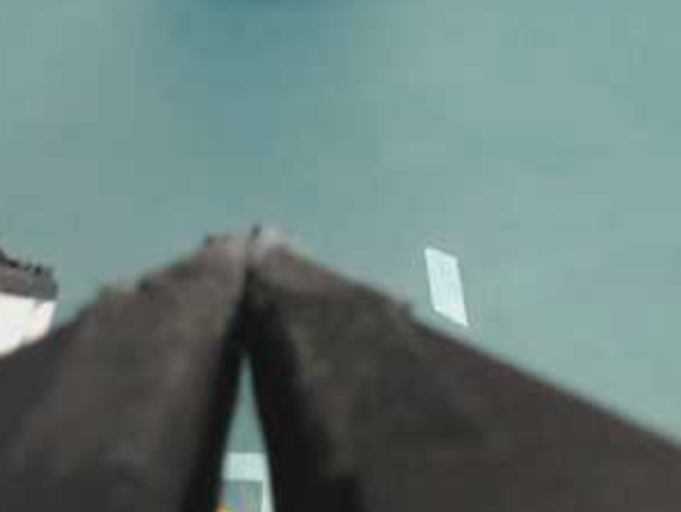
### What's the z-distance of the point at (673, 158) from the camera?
about 61.2 cm

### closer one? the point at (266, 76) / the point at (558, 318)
the point at (558, 318)

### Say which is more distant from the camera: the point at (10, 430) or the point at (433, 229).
the point at (433, 229)

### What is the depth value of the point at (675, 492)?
about 6.5 cm

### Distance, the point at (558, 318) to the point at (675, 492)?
about 47.1 cm

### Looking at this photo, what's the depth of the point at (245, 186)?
about 58.1 cm

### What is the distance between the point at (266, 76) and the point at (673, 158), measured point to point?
about 17.7 cm

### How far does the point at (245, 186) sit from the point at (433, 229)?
about 7.7 cm

